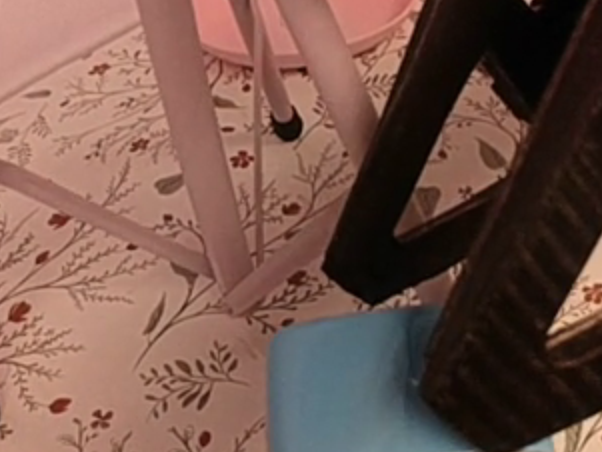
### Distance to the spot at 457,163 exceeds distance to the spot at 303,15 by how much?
241 mm.

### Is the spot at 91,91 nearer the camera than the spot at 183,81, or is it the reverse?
The spot at 183,81.

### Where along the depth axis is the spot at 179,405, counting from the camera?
323 mm.

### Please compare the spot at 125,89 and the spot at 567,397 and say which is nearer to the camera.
The spot at 567,397.

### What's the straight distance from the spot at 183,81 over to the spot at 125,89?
312 mm.

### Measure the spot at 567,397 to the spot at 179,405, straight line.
267 mm.

